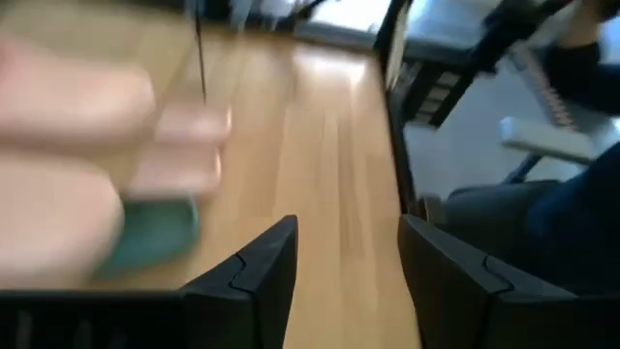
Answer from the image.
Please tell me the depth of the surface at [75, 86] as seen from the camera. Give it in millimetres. 278 millimetres.
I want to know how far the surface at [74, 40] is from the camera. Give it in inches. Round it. 22 inches.
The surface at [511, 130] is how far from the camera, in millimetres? 1092 millimetres.
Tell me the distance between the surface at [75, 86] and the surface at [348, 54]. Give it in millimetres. 611 millimetres.
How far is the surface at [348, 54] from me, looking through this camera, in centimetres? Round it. 76 centimetres.
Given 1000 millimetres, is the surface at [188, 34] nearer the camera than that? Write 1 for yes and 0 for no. 1
